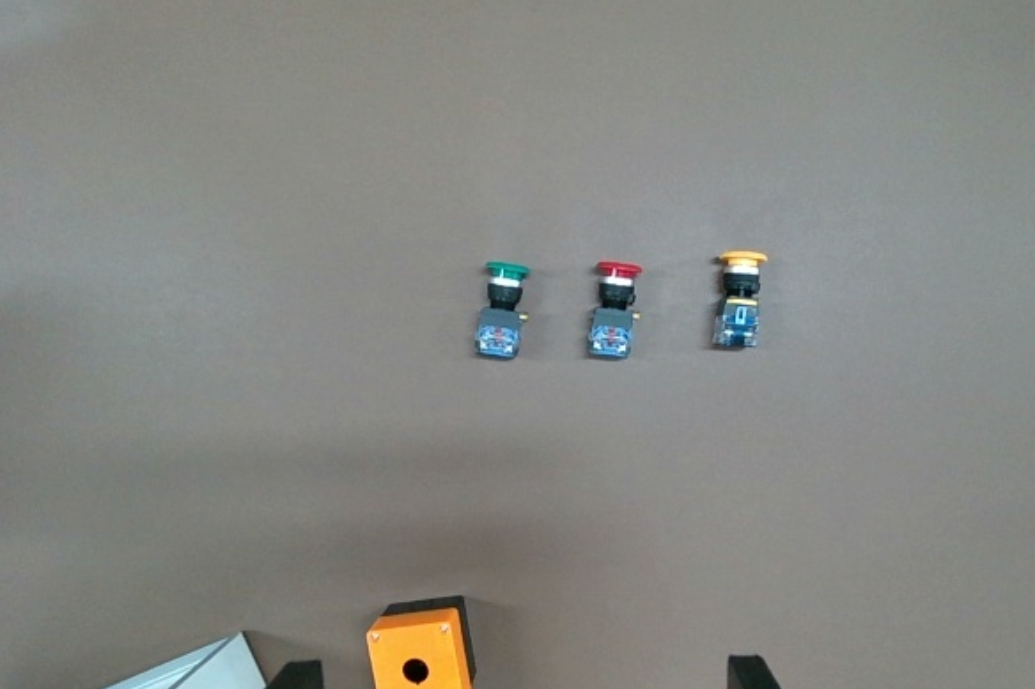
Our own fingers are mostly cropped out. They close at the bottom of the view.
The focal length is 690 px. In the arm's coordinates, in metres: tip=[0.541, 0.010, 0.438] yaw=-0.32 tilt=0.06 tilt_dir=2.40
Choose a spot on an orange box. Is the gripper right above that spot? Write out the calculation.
Orange box: pixel (419, 640)
Going straight down, the gripper lands at: (583, 442)
Gap right in the picture ≈ -0.135 m
Gap up in the picture ≈ -0.158 m
Picture right, in the arm's axes = (cos(yaw), sin(yaw)) = (cos(-0.32), sin(-0.32)) = (0.949, -0.315)
Picture up, in the arm's axes = (-sin(yaw), cos(yaw)) = (0.315, 0.949)
Move = gap right × picture right + gap up × picture up = -0.135 × (0.949, -0.315) + (-0.158) × (0.315, 0.949) = (-0.178, -0.107) m
Goal = tip + move = (0.541, 0.010) + (-0.178, -0.107) = (0.363, -0.097) m
Length of the move = √((-0.178)² + (-0.107)²) = 0.208 m
Lined up (within 0.02 m)? 0.208 ≥ 0.02, so no
